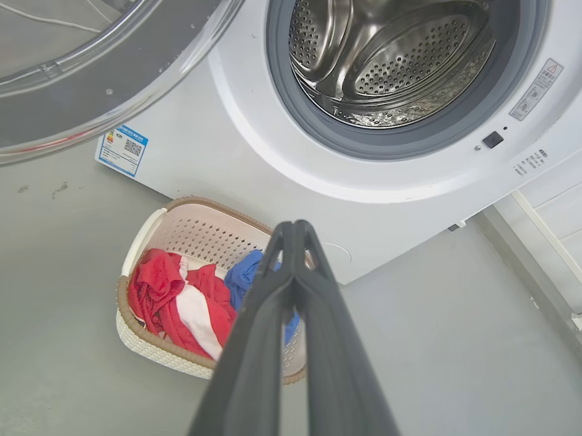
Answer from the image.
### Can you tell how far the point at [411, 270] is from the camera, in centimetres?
101.5 cm

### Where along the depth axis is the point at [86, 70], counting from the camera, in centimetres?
25.7 cm

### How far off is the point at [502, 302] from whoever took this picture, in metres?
1.269 m

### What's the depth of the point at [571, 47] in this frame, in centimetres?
33.6 cm

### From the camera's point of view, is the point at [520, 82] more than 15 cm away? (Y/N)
Y

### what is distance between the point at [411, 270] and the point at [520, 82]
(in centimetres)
73.9 cm

